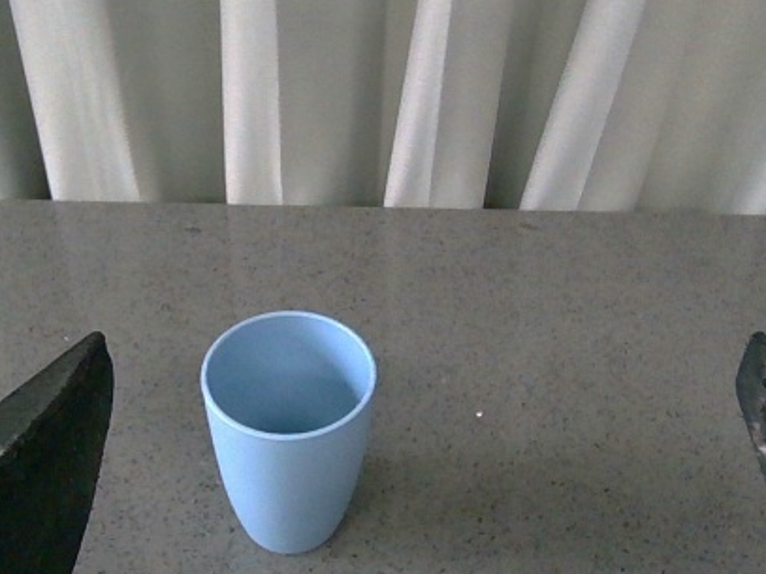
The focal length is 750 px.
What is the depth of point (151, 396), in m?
0.464
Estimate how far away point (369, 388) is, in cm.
33.7
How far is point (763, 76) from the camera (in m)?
0.612
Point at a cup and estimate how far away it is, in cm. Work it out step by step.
Position in the image: (287, 375)
Edges: (288, 311), (288, 554)
Size in the image = 554 - 311 = 243 px
Real size ≈ 11.9 cm
Depth = focal length × real size / size in the image = 750 × 11.9 / 243 = 36.7 cm
